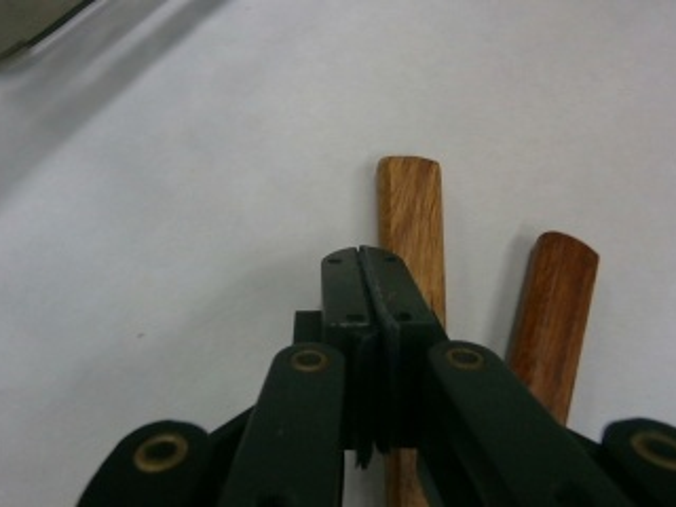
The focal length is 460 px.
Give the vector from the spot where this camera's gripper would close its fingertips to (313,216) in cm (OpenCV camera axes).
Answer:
(-1.2, -1.6, 0.6)

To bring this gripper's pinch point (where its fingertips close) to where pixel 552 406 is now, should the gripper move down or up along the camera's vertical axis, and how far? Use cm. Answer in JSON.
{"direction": "down", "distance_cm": 2.8}

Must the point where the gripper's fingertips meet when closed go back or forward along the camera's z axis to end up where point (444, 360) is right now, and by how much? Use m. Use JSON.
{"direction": "back", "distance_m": 0.053}

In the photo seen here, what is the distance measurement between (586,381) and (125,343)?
11.6 centimetres

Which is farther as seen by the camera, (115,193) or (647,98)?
(647,98)

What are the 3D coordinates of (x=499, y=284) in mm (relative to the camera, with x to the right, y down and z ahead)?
(43, 8, 125)

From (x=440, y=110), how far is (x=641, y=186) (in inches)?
2.63

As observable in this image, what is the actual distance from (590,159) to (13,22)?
0.16m

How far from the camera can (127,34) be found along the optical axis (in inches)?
4.75

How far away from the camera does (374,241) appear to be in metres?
0.12

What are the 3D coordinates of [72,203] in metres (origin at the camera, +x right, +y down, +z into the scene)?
(-0.064, -0.012, 0.107)

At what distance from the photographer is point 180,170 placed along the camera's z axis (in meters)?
0.12

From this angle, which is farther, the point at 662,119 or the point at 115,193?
the point at 662,119

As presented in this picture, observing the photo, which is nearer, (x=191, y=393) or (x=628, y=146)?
(x=191, y=393)

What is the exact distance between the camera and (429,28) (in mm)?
142

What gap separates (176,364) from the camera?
103mm

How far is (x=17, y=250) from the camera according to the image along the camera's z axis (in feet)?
0.33

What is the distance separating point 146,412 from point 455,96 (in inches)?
4.69

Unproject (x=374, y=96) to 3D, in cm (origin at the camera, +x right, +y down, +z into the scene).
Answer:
(1.0, -4.5, 13.2)

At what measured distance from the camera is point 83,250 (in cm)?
10.5

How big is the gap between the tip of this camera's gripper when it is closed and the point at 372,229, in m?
0.02

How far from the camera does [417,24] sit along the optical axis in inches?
5.57

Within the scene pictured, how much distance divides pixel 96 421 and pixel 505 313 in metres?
0.10

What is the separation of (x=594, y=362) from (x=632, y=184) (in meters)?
0.06

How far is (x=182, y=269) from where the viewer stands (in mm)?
108
